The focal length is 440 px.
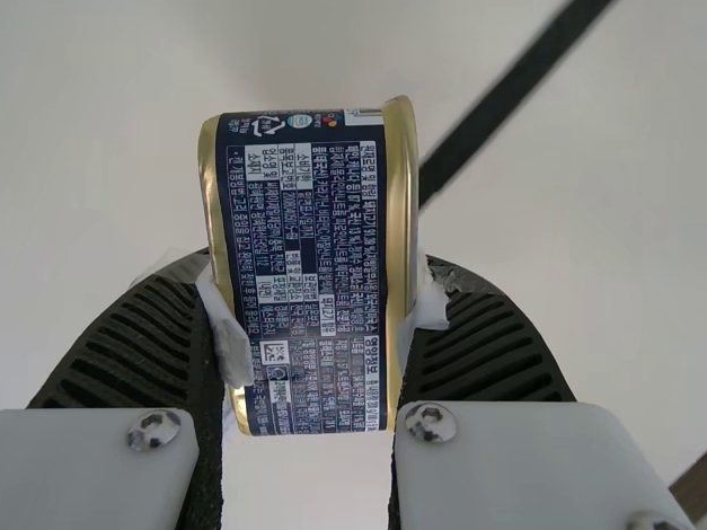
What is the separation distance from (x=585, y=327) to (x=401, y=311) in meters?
0.241

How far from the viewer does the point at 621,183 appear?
269 mm

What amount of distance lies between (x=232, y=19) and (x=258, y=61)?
22 mm

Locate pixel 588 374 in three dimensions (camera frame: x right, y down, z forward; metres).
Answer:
(0.164, 0.077, 0.307)

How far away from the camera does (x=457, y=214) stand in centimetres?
25.8

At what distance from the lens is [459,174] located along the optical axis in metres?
0.251

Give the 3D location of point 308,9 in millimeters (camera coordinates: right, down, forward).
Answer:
(-22, -125, 215)

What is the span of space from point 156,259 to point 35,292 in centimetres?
6.6

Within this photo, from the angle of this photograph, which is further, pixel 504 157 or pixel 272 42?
pixel 504 157

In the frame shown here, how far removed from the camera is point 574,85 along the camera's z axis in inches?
9.73

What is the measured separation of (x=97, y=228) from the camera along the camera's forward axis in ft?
0.752

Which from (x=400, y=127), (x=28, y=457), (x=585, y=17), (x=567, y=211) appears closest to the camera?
(x=28, y=457)

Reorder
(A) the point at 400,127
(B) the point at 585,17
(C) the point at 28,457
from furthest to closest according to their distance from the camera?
(B) the point at 585,17
(A) the point at 400,127
(C) the point at 28,457

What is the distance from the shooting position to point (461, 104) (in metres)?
0.240

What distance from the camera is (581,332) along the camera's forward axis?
11.64 inches

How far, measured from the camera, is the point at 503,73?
0.239m

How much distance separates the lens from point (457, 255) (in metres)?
0.265

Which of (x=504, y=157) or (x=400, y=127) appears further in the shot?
(x=504, y=157)

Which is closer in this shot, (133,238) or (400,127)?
(400,127)

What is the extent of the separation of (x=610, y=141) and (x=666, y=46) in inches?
2.30

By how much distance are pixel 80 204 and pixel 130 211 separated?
2.4cm

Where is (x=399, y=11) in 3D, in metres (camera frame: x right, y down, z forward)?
(0.023, -0.128, 0.222)

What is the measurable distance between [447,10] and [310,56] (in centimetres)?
7.5
